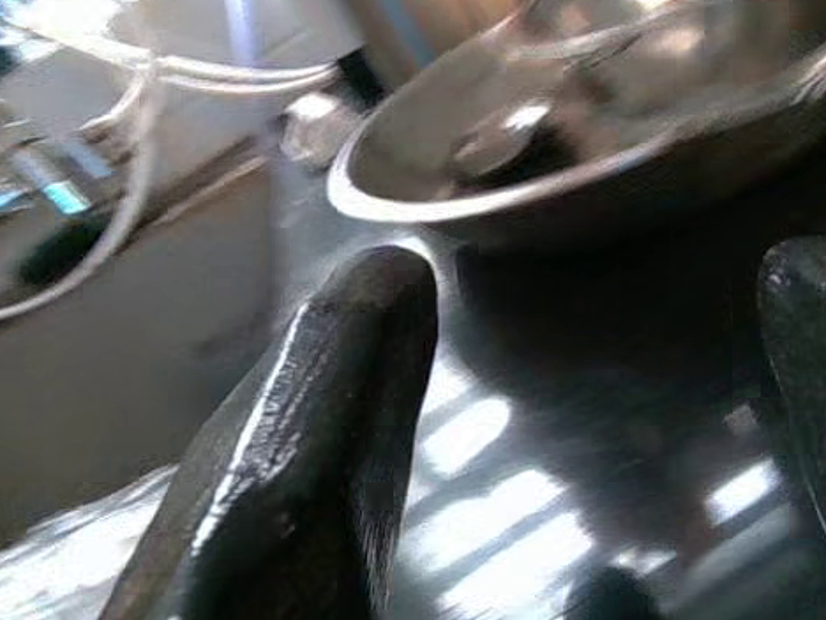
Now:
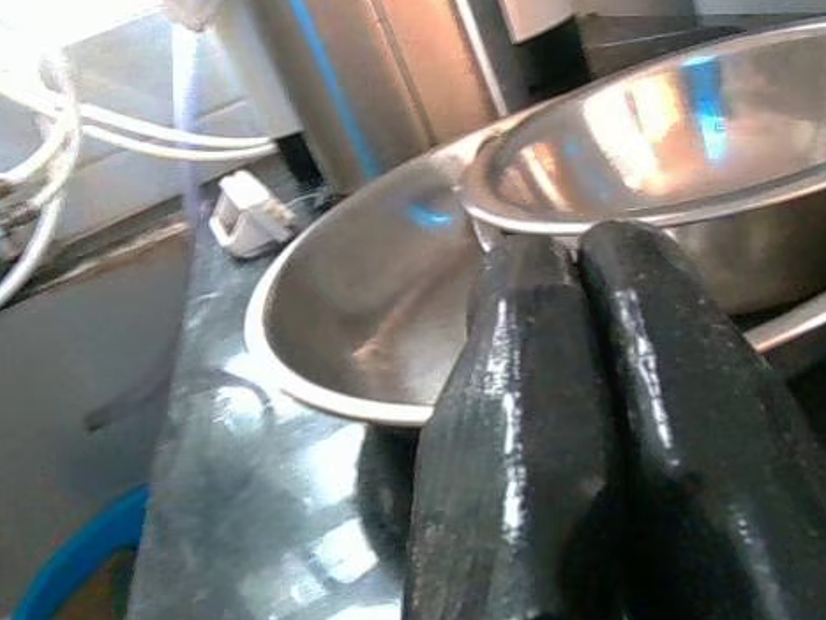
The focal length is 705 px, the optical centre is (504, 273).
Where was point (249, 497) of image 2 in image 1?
hidden
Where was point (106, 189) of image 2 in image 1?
[188, 136]
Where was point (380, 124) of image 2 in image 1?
[431, 21]
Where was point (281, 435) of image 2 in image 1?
hidden
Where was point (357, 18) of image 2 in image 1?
out of view
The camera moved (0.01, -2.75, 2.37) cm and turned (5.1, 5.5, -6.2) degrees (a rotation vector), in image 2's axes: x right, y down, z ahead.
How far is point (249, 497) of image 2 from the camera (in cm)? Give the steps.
In image 1: hidden, so can't triangulate
Depth by eye ≈ 17.6 cm
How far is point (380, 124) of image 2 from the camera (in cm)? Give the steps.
In image 1: (431, 21)
Lens distortion: small
With the camera's turn undone = (431, 21) rotated by (-5.1, -5.5, 6.2) degrees = (389, 77)
Disparity in y = 77 - 124 = -47 px
Pixels from centre = 77 - 273 = -196 px
Depth = (focal length × move down - pixels from centre × move ahead) / disparity = (705 × (-2.75) - (-196) × 2.37) / (-47) = (-1938.75 - (-464.52)) / (-47) = -1474.23 / (-47) = 31.4 cm
